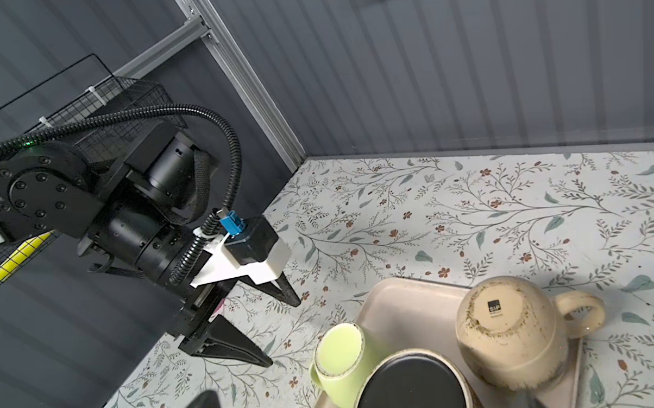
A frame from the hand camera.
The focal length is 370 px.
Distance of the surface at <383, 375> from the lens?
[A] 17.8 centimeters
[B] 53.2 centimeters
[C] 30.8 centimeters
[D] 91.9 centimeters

C

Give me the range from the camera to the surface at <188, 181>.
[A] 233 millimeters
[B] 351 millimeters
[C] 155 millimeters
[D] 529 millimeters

B

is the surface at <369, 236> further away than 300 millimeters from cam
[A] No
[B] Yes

B

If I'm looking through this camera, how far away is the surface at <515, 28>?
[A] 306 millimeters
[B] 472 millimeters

B

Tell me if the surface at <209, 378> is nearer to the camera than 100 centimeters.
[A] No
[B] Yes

B

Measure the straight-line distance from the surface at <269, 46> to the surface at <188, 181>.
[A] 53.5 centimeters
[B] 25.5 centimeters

A

